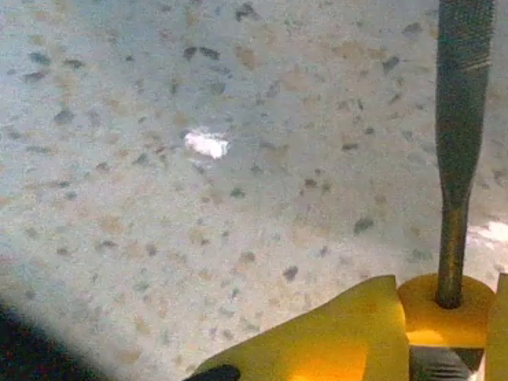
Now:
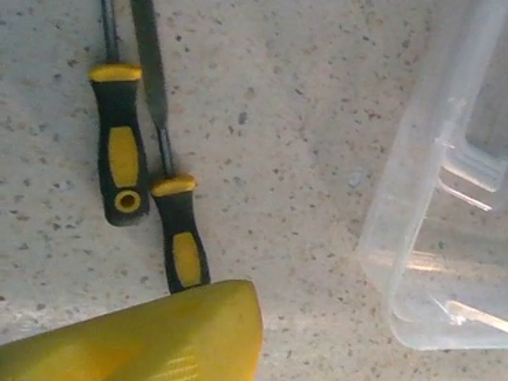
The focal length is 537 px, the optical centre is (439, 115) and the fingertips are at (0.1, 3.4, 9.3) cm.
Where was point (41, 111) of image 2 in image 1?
[502, 146]
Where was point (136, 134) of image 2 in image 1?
out of view
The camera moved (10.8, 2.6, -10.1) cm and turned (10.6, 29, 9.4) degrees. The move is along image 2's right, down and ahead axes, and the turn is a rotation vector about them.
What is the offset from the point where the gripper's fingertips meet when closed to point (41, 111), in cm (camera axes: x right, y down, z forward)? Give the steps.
Match in image 1: (502, 146)
Lens distortion: small
Corrected for the turn = (502, 146) rotated by (-10.6, -29, -9.4) degrees = (231, 268)
Parallax in x = 231 - 41 = 190 px
Pixels from centre = 231 - 439 = -208 px
Depth = (focal length × move right - pixels from centre × move ahead) / parallax = (537 × 10.8 - (-208) × (-10.1)) / 190 = (5799.6 - 2100.8) / 190 = 3698.8 / 190 = 19.5 cm
Right of the camera ≈ -14.7 cm
Down from the camera ≈ -0.2 cm
From the fingertips = (right, down, depth) - fingertips = (-14.7, -0.2, 19.5) - (0.1, 3.4, 9.3) = (-14.8, -3.6, 10.2) cm
Between the fingers? no
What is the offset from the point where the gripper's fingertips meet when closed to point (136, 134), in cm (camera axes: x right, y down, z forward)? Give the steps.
Match in image 1: out of view, so can't triangulate
Depth ≈ 19.7 cm
Right of the camera = (x - centre x) × depth / focal length = (136 - 439) × 19.7 / 537 = -11.1 cm
Down from the camera = (y - centre y) × depth / focal length = (134 - 115) × 19.7 / 537 = 0.7 cm
From the fingertips = (right, down, depth) - fingertips = (-11.1, 0.7, 19.7) - (0.1, 3.4, 9.3) = (-11.2, -2.7, 10.4) cm
Between the fingers? no
